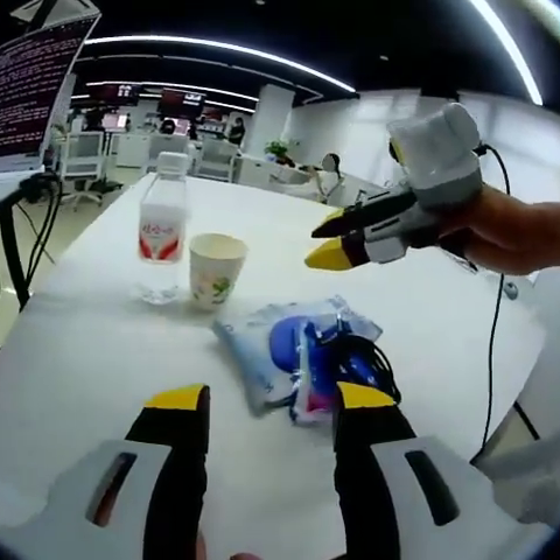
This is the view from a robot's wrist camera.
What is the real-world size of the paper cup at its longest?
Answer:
About 9.5 cm.
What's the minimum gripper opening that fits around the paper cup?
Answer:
About 5.6 cm.
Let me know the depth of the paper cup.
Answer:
About 26.5 cm.
